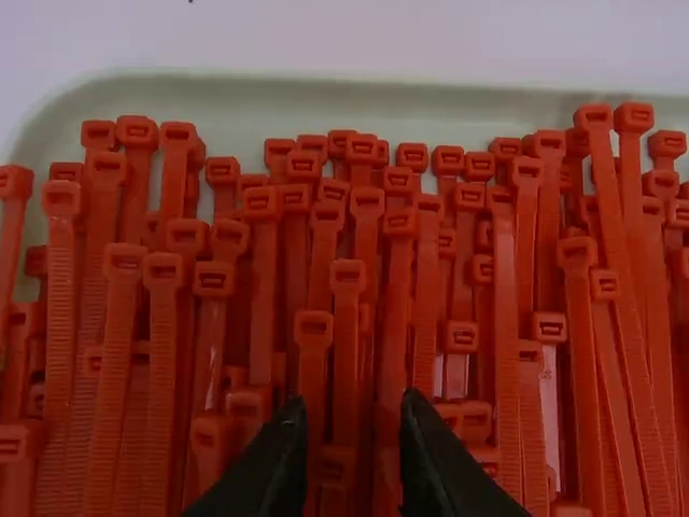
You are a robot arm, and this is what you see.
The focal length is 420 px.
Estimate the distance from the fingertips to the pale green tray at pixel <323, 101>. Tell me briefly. 3.6 inches from the fingertips.
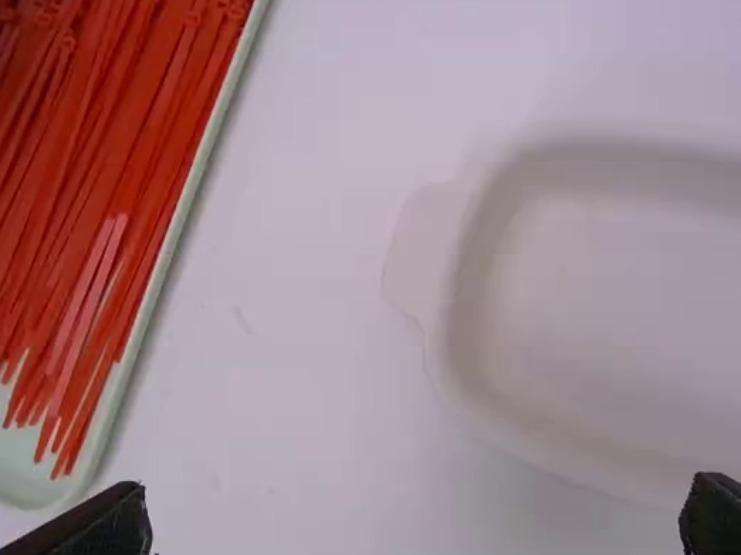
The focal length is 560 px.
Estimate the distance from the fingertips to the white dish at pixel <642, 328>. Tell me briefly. 7.2 inches from the fingertips.
